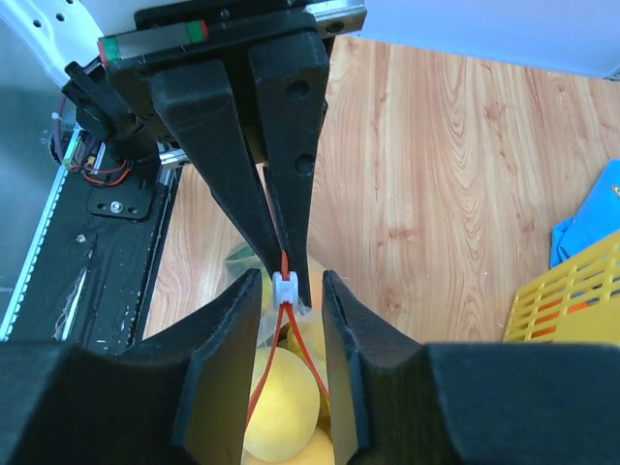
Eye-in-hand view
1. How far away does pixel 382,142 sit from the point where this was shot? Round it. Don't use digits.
Fifty-three centimetres
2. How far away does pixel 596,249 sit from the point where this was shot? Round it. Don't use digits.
Thirty-four centimetres
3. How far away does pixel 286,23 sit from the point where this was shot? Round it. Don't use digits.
Eleven centimetres
